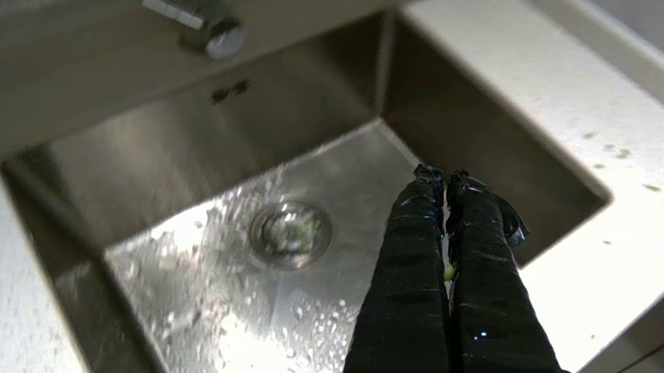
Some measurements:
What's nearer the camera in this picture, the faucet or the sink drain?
faucet
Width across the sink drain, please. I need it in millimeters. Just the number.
114
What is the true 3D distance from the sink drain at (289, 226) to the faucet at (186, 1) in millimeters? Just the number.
320
